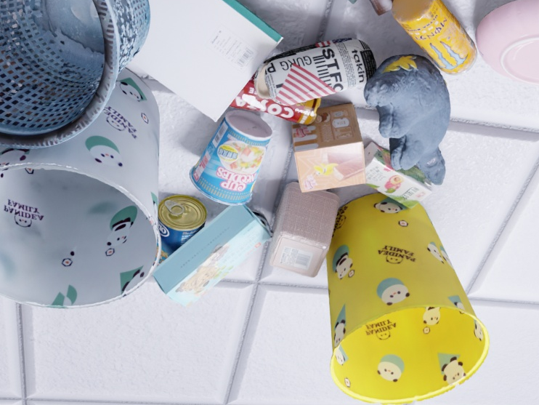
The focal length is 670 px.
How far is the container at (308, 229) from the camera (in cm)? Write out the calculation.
Opposite edges: (324, 190), (300, 274)
Actual size ≈ 13.4 cm
Size in pixels = √((324 − 300)² + (274 − 190)²) = 87 px
Depth = focal length × actual size / size in pixels = 670 × 13.4 / 87 = 103.2 cm
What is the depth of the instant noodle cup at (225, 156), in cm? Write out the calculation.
Opposite edges: (246, 110), (215, 201)
Actual size ≈ 13.7 cm
Size in pixels = √((246 − 215)² + (201 − 110)²) = 96 px
Depth = focal length × actual size / size in pixels = 670 × 13.7 / 96 = 95.6 cm
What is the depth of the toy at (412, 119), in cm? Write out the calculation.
Opposite edges: (389, 56), (440, 184)
Actual size ≈ 18.5 cm
Size in pixels = √((440 − 389)² + (184 − 56)²) = 138 px
Depth = focal length × actual size / size in pixels = 670 × 18.5 / 138 = 89.8 cm
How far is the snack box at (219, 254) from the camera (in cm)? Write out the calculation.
Opposite edges: (165, 294), (258, 215)
Actual size ≈ 18.4 cm
Size in pixels = √((258 − 165)² + (294 − 215)²) = 122 px
Depth = focal length × actual size / size in pixels = 670 × 18.4 / 122 = 101.0 cm
